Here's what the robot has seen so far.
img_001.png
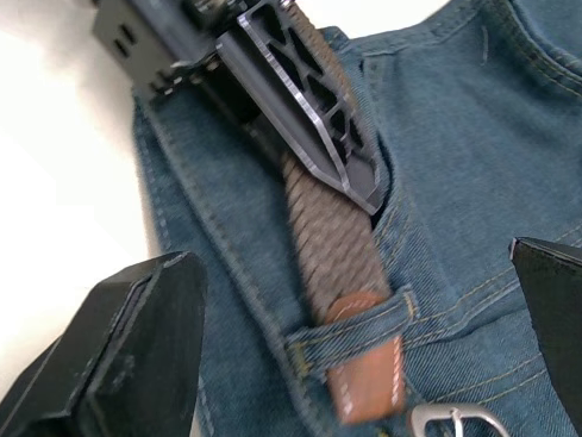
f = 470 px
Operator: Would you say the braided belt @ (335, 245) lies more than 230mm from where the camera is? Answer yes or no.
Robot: No.
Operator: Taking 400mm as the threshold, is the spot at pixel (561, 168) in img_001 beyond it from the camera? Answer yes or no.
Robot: No.
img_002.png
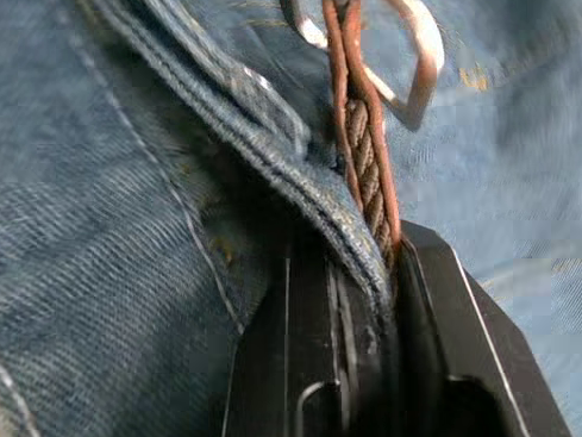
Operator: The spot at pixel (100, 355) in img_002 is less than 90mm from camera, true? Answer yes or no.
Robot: Yes.
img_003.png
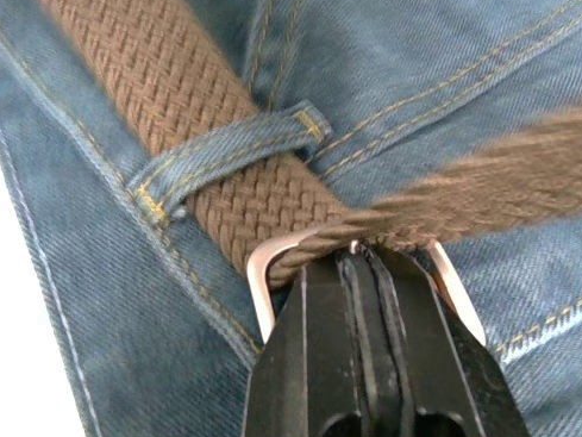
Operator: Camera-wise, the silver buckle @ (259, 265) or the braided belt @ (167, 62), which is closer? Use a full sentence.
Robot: When the silver buckle @ (259, 265) and the braided belt @ (167, 62) are compared by distance to the camera, the closer is the silver buckle.
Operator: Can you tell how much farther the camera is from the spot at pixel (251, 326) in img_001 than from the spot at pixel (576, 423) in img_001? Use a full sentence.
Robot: The spot at pixel (251, 326) in img_001 sits deeper in the scene than the spot at pixel (576, 423) in img_001, by 65mm.
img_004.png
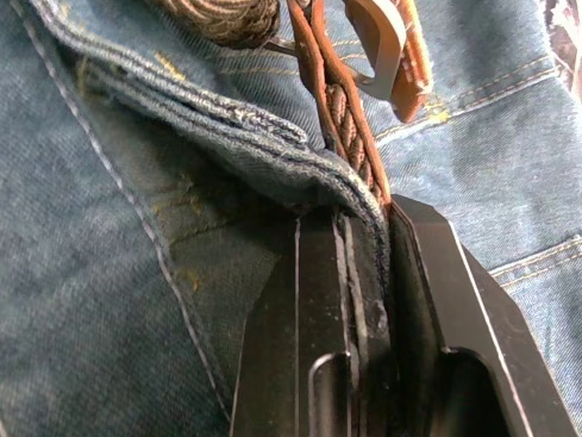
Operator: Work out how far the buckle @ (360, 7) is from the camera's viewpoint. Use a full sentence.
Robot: From where the picture was taken, the buckle @ (360, 7) is about 97mm away.
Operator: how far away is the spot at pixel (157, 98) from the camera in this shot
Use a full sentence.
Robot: Seen from the camera, the spot at pixel (157, 98) lies at a depth of 87mm.
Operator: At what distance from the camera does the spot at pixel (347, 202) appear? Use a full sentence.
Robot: Relative to the camera, the spot at pixel (347, 202) sits at a depth of 79mm.
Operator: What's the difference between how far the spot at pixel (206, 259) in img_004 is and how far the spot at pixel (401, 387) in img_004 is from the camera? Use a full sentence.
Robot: From the camera, the spot at pixel (206, 259) in img_004 is more distant than the spot at pixel (401, 387) in img_004 by 28mm.
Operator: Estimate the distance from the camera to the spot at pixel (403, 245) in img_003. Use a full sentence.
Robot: The depth of the spot at pixel (403, 245) in img_003 is 86mm.
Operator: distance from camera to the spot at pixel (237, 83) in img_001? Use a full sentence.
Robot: The distance from the camera to the spot at pixel (237, 83) in img_001 is 146mm.
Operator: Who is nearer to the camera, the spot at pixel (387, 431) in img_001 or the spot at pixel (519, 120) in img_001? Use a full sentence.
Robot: Weighing the spot at pixel (387, 431) in img_001 against the spot at pixel (519, 120) in img_001 for camera distance, the nearer is the spot at pixel (387, 431) in img_001.
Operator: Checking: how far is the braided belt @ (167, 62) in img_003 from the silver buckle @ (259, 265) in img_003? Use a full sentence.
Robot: The segment joining the braided belt @ (167, 62) in img_003 and the silver buckle @ (259, 265) in img_003 has a length of 58mm.
